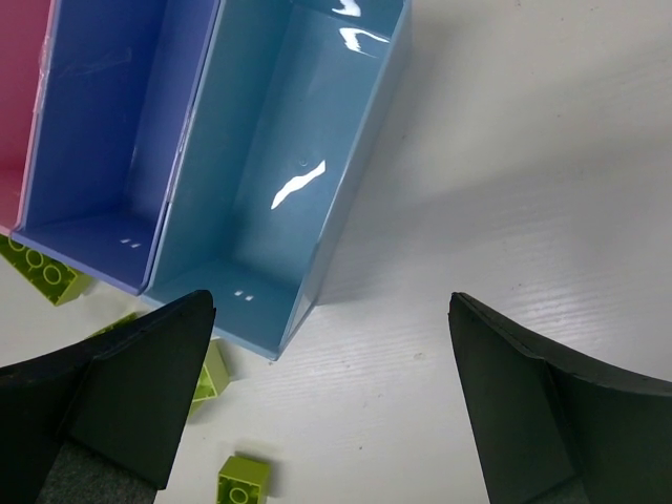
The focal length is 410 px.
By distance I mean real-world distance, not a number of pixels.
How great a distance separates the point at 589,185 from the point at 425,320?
119mm

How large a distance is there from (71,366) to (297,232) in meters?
0.180

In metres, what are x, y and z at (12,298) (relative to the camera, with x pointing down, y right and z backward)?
(0.037, -0.250, -0.306)

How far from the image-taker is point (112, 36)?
213mm

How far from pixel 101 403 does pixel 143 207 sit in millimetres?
213

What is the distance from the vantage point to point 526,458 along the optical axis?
0.284 feet

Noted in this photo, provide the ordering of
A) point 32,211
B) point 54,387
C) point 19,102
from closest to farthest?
1. point 54,387
2. point 32,211
3. point 19,102

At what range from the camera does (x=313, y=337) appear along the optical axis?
269 millimetres

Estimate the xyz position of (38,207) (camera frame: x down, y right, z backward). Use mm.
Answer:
(-21, -158, -210)

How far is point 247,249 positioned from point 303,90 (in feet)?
0.336

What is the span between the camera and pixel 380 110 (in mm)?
196

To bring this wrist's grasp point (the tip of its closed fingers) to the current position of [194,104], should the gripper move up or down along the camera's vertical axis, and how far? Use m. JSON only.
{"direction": "up", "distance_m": 0.082}

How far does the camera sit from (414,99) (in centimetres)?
22.9

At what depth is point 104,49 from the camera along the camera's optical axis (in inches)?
8.30

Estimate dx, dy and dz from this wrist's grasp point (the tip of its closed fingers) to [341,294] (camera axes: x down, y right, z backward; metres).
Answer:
(0.009, 0.004, -0.110)

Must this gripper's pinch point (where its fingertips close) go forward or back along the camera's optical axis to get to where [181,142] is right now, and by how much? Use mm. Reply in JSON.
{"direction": "forward", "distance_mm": 33}

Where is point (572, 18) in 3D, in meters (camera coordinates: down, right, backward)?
(-0.118, 0.116, -0.208)

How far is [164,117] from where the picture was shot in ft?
0.835

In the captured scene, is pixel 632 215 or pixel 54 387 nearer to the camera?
pixel 54 387

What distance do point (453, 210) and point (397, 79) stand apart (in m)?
0.078

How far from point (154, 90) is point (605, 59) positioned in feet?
0.834

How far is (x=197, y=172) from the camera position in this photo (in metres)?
0.201

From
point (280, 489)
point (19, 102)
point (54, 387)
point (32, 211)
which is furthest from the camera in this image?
point (280, 489)

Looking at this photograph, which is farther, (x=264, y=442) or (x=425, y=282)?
(x=264, y=442)

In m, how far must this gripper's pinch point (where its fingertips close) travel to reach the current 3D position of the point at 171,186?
0.096

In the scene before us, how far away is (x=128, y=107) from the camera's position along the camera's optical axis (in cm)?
24.3

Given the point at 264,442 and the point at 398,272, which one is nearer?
the point at 398,272
